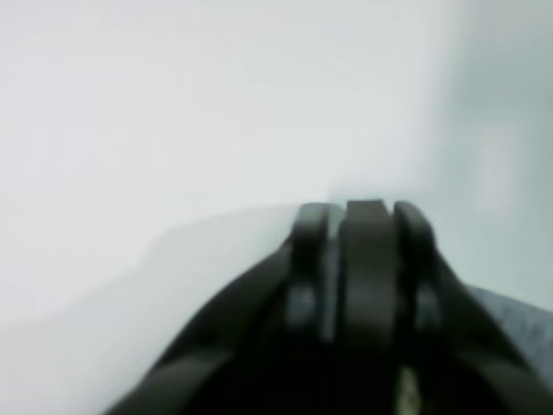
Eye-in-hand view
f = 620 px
real distance the spot at pixel (6,372) to the spot at pixel (346,48) (inches) = 3
depth at the spot at pixel (508,196) (inches) = 5
the spot at pixel (86,219) depth from viewpoint (inches) = 4
the spot at pixel (346,48) depth from viewpoint (inches) = 5
Euclidean the spot at pixel (255,152)–the spot at pixel (508,196) (inches) = 2
the spot at pixel (187,184) z-depth (inches) = 4
the spot at pixel (255,152) z-depth (inches) = 4
